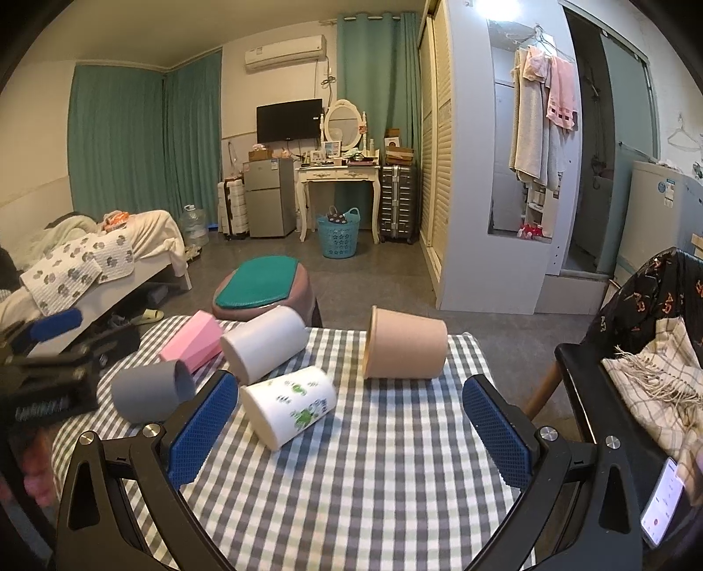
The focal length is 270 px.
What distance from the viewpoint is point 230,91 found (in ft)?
7.438

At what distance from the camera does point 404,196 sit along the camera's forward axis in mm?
2212

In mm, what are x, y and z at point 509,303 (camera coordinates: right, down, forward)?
(881, 44, 1329)

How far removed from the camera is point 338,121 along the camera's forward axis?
7.413 ft

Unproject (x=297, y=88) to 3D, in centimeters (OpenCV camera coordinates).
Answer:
(-56.8, -217.2, 218.5)

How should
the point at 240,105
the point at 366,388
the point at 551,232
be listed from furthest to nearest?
the point at 240,105 → the point at 551,232 → the point at 366,388

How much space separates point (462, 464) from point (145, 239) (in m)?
1.698

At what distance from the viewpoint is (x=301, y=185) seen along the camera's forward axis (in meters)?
2.300

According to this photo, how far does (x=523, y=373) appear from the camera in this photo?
971 millimetres

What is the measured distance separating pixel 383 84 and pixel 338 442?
2.874 meters

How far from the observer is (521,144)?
2.949 feet

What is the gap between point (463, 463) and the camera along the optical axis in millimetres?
211

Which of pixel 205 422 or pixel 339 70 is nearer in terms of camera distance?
pixel 205 422

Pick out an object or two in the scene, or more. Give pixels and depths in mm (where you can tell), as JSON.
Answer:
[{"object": "tan cup", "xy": [406, 345], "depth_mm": 282}, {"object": "phone", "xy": [663, 501]}, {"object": "green mat", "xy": [259, 286], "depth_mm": 660}, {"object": "checked tablecloth", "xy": [395, 483], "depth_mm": 202}, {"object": "pink faceted cup", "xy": [193, 340], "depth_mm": 316}, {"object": "grey cup", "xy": [149, 390], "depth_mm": 219}]

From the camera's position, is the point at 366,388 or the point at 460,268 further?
the point at 460,268

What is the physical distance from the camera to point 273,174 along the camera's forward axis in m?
2.339

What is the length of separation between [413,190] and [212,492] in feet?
7.865

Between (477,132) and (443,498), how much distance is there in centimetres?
128.6
